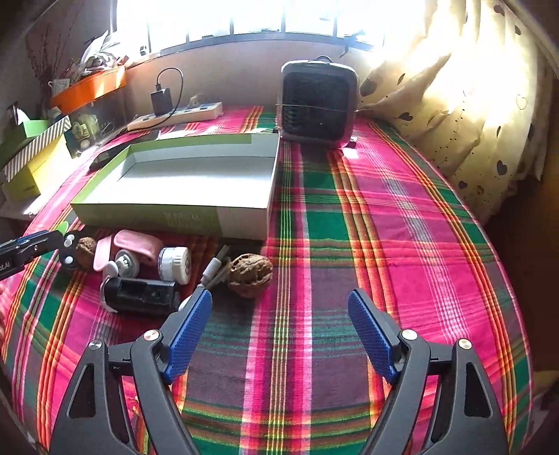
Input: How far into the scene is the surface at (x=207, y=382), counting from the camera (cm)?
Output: roughly 10.3 centimeters
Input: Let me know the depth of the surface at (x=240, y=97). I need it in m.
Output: roughly 0.517 meters
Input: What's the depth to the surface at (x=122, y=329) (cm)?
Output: roughly 11.9 centimeters
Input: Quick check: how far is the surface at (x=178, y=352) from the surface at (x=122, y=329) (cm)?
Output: roughly 10.0 centimeters
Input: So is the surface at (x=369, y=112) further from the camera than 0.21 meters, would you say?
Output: yes
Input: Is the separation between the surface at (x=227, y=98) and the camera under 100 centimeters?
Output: yes
